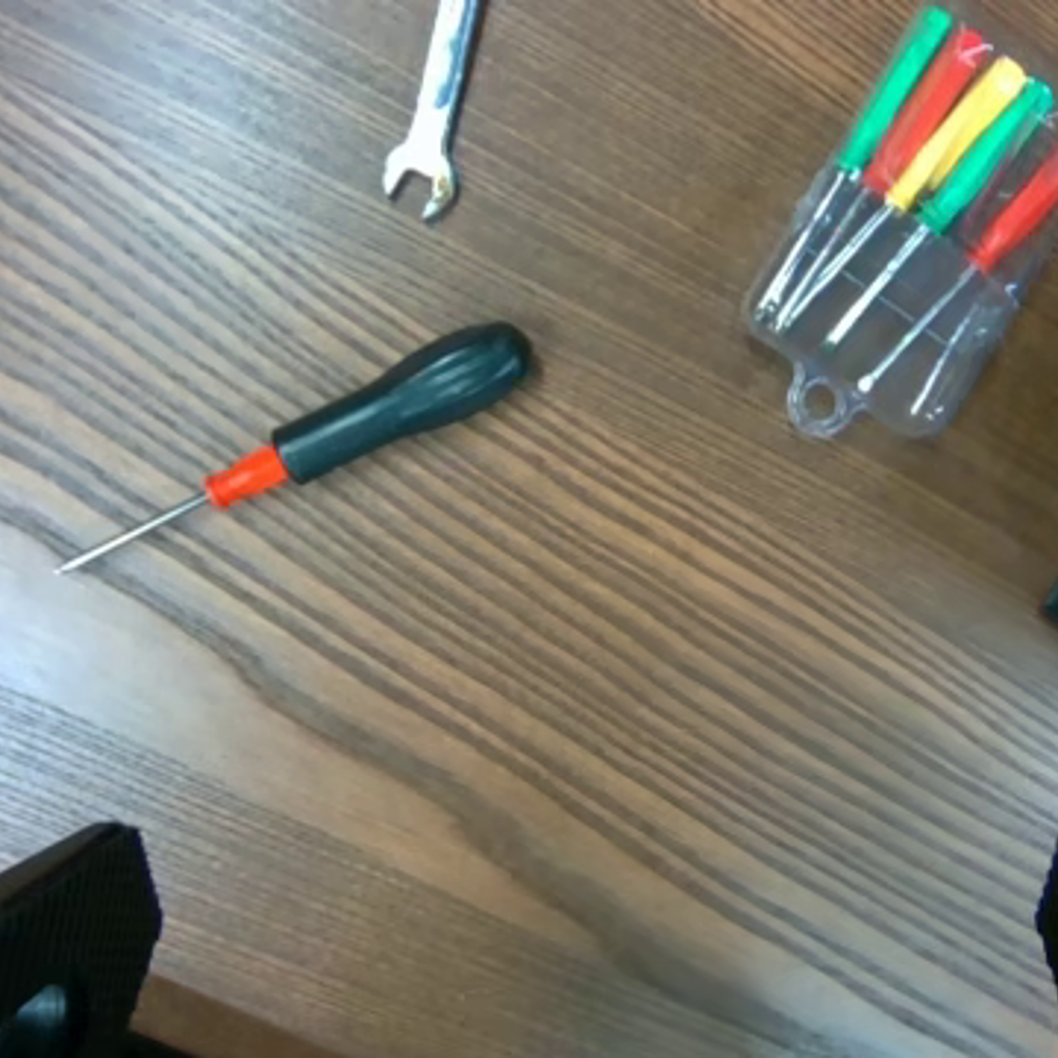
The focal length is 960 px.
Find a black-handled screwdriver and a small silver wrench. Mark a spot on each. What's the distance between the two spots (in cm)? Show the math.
Black-handled screwdriver: at (357, 418), depth ≈ 26.4 cm
Small silver wrench: at (436, 107), depth ≈ 26.8 cm
Gap in the image plane ≈ 9.1 cm
Depth gap = 26.8 - 26.4 = 0.4 cm
Straight-line distance = √(gap in the image plane² + depth gap²) = √(9.1² + 0.4²) = 9.1 cm
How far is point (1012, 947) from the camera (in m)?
0.328
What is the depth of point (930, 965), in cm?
32.5
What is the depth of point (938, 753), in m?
0.315
